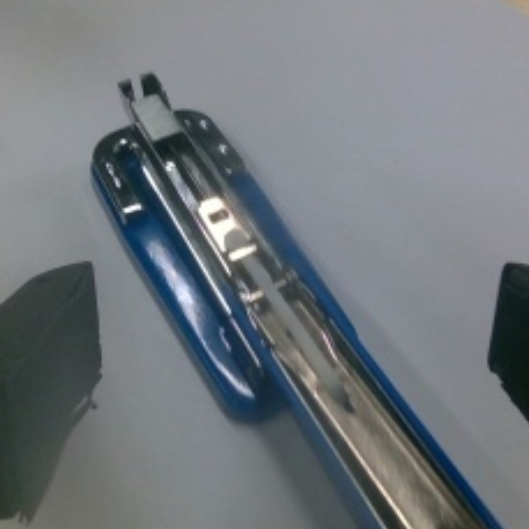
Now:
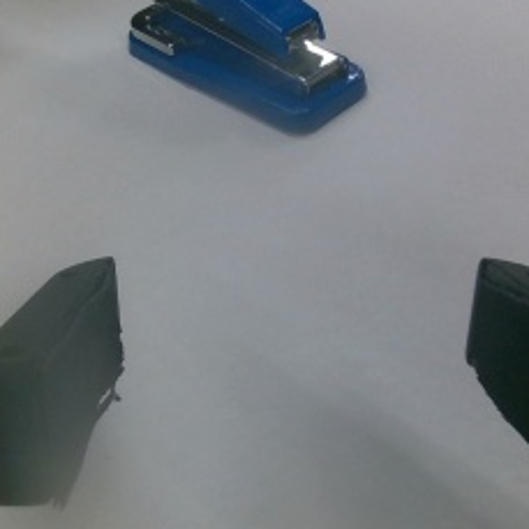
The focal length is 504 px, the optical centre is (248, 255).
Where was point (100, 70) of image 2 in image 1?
[46, 199]
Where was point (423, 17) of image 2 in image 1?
[480, 229]
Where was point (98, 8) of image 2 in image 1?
[89, 82]
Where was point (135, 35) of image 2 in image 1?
[95, 167]
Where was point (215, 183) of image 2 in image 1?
[96, 478]
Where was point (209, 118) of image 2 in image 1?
[136, 341]
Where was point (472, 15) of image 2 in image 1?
out of view
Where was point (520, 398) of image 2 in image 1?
on the gripper
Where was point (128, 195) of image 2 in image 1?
out of view
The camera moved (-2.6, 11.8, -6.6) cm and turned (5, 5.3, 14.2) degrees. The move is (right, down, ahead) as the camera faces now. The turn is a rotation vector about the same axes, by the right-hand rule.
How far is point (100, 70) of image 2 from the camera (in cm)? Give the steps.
Same point in image 1: (46, 199)
Lens distortion: small
Corrected for the turn = (46, 199) rotated by (-5, -5.3, -14.2) degrees = (-12, 301)
Shift in y = 301 − 70 = 231 px
Pixels from centre = 301 − 255 = 46 px
Depth = (focal length × move down − pixels from centre × move ahead) ÷ shift = (504 × 11.8 − 46 × (-6.6)) ÷ 231 = (5947.2 − (-303.6)) ÷ 231 = 6250.8 ÷ 231 = 27.1 cm
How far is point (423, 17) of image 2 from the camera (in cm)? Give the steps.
Same point in image 1: (480, 229)
Lens distortion: small
Corrected for the turn = (480, 229) rotated by (-5, -5.3, -14.2) degrees = (418, 225)
Shift in y = 225 − 17 = 208 px
Pixels from centre = 225 − 255 = -30 px
Depth = (focal length × move down − pixels from centre × move ahead) ÷ shift = (504 × 11.8 − (-30) × (-6.6)) ÷ 208 = (5947.2 − 198) ÷ 208 = 5749.2 ÷ 208 = 27.6 cm
